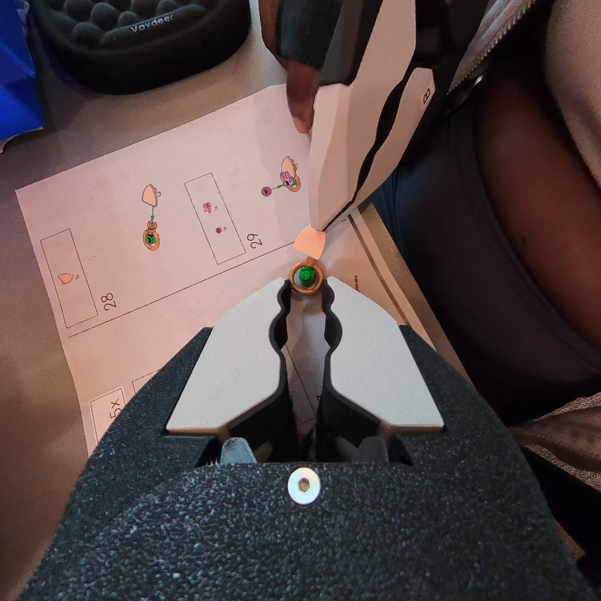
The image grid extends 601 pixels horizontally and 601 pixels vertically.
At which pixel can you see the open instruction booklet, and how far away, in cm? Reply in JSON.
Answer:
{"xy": [130, 229], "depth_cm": 15.4}

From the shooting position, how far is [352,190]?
0.12 metres

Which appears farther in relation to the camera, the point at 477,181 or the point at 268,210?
the point at 477,181

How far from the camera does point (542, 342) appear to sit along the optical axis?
18.3cm

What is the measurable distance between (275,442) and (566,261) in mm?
194

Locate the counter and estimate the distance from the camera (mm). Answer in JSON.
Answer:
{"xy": [30, 378], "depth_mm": 141}

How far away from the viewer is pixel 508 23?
0.13 meters

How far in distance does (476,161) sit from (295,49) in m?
0.15

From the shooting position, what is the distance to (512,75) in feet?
0.56

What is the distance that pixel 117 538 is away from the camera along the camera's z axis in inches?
1.75

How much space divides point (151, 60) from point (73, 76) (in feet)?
0.17

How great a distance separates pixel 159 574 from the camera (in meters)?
0.04

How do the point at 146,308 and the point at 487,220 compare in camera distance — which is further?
the point at 487,220

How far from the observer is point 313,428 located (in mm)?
135

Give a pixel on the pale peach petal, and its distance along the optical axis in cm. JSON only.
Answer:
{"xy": [310, 242], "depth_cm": 13.9}

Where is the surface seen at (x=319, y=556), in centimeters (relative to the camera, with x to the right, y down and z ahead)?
(0.3, 4.0, 4.2)

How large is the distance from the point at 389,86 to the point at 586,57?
104mm

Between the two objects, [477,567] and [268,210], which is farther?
[268,210]

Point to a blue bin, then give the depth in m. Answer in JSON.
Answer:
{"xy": [6, 84], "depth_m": 0.132}

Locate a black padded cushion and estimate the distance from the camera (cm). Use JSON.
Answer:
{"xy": [141, 26], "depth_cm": 15.1}

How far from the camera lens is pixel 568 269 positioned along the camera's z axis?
0.506ft

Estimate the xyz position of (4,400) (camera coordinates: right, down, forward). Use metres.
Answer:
(-0.152, 0.051, 0.140)
